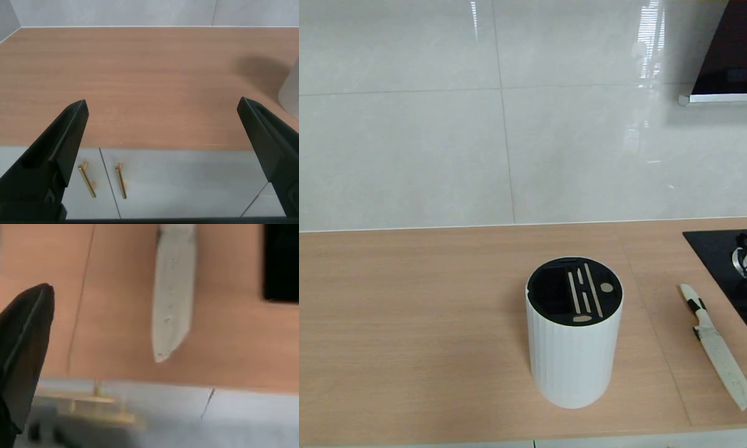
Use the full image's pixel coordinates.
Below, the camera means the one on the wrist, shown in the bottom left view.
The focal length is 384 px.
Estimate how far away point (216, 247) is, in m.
0.44
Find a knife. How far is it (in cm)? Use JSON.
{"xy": [174, 272], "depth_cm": 41.4}
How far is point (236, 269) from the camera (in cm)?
42.8
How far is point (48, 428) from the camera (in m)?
1.14
